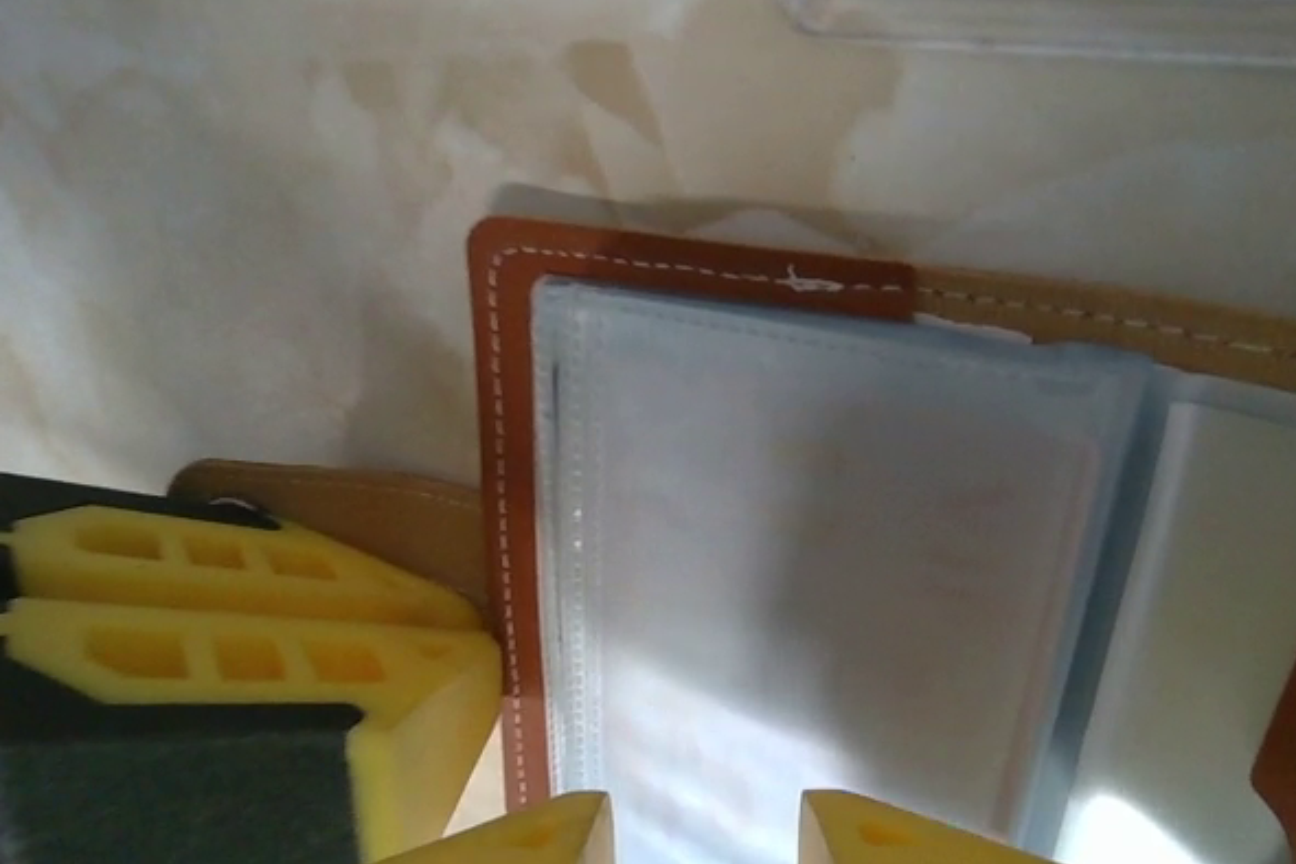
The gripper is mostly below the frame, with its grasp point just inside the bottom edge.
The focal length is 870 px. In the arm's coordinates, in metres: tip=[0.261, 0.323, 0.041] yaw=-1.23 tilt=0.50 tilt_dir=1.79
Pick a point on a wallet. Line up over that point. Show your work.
Wallet: pixel (1176, 457)
Going straight down, the gripper lands at: (767, 748)
Offset right in the picture ≈ 0.037 m
Offset up in the picture ≈ 0.040 m
Picture right, in the arm's axes = (cos(yaw), sin(yaw)) = (cos(-1.23), sin(-1.23)) = (0.334, -0.942)
Picture up, in the arm's axes = (-sin(yaw), cos(yaw)) = (0.942, 0.334)
Move = offset right · picture right + offset up · picture up = 0.037 · (0.334, -0.942) + 0.040 · (0.942, 0.334) = (0.050, -0.021) m
Goal = tip + move = (0.261, 0.323) + (0.050, -0.021) = (0.311, 0.302) m
Distance to move = √(0.050² + (-0.021)²) = 0.054 m
Already lined up (within 0.02 m)? 0.054 ≥ 0.02, so no
